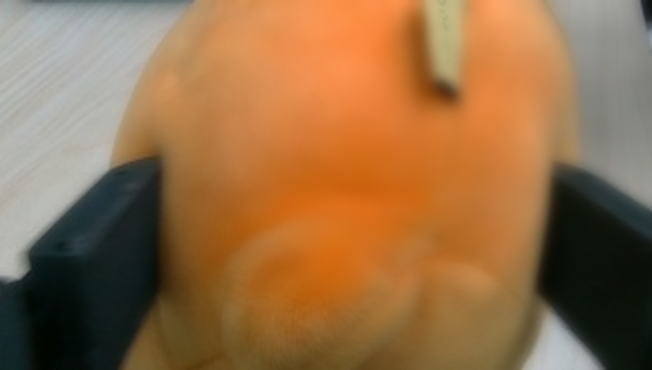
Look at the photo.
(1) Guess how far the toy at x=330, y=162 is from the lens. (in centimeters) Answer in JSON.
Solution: {"estimate_cm": 7.5}
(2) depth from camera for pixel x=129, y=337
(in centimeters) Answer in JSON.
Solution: {"estimate_cm": 7.5}
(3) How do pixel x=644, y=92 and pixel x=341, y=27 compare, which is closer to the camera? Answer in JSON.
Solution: {"estimate": "pixel x=341, y=27"}
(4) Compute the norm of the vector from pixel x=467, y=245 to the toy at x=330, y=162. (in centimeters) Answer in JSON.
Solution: {"estimate_cm": 2.4}
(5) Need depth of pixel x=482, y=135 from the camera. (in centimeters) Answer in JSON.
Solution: {"estimate_cm": 7.7}
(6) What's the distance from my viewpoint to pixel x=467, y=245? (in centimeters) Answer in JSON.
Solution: {"estimate_cm": 7.6}
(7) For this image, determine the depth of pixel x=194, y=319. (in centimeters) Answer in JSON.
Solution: {"estimate_cm": 8.3}
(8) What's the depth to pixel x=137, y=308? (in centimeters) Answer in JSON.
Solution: {"estimate_cm": 7.8}
